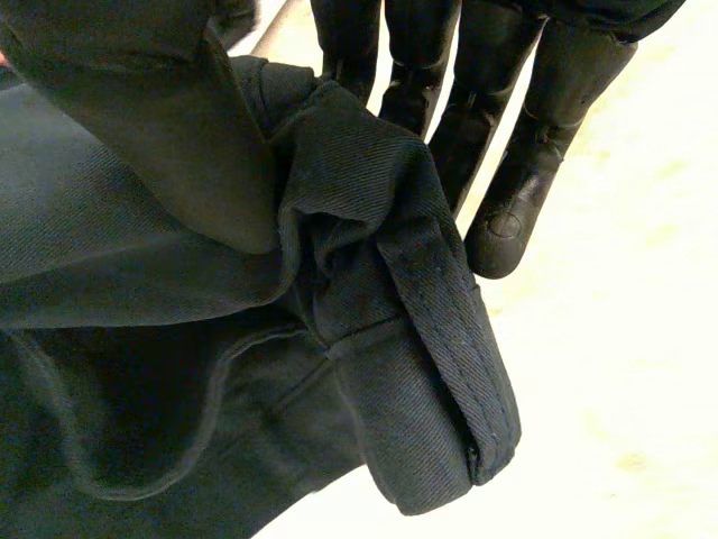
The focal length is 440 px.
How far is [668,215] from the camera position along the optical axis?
0.57 metres

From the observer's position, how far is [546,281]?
0.64 m

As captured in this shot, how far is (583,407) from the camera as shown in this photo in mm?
607

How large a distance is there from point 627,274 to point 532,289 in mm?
123

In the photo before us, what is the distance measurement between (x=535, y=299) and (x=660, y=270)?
0.16 m

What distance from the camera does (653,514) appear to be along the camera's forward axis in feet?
1.85

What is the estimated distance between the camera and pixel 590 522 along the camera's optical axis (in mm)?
597

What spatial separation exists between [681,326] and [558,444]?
226 millimetres

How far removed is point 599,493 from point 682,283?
0.30 metres

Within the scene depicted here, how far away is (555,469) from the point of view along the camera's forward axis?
0.62 metres

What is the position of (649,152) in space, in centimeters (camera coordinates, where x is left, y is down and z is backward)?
(-39.2, -15.2, -58.5)

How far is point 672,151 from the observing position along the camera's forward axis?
1.876 ft

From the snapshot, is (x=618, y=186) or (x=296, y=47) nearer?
(x=618, y=186)

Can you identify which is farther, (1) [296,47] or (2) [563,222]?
(1) [296,47]

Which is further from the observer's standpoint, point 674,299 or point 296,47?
point 296,47

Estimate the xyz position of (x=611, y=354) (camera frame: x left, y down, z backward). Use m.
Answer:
(-0.348, 0.120, -0.595)

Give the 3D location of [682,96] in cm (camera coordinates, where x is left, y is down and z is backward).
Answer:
(-42.6, -22.1, -56.9)

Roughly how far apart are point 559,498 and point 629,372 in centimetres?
20.4

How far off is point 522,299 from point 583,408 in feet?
0.56

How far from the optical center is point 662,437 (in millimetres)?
564

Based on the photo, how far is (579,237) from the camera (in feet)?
2.03
